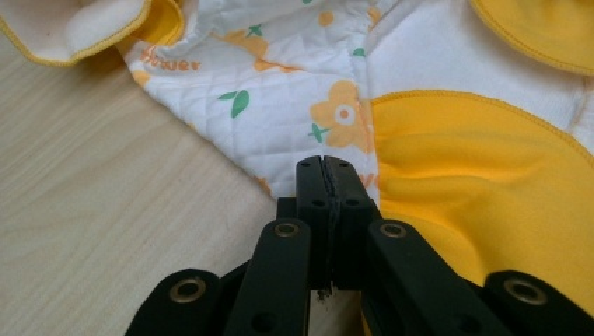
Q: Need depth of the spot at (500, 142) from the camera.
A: 98 mm
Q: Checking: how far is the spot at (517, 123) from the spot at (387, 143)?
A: 44 mm
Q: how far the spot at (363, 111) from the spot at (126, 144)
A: 103 mm
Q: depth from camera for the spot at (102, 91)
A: 149 mm
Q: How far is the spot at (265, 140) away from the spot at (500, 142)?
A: 78 mm
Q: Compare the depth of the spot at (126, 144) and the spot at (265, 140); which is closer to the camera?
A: the spot at (265, 140)
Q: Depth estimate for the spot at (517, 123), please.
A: 101 mm
